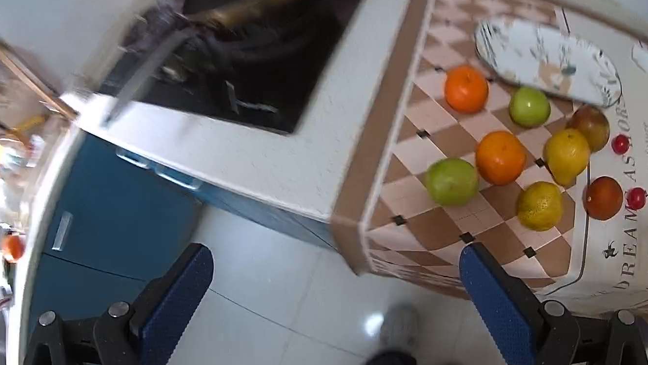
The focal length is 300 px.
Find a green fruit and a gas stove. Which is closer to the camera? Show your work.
Green fruit: at (451, 179), depth ≈ 29.8 cm
Gas stove: at (255, 75), depth ≈ 49.3 cm
Comparison: 29.8 < 49.3
Closer to the camera: green fruit
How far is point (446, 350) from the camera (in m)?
0.839
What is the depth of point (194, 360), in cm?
98.6
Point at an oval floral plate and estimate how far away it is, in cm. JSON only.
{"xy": [527, 53], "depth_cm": 39.6}
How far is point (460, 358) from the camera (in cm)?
81.2
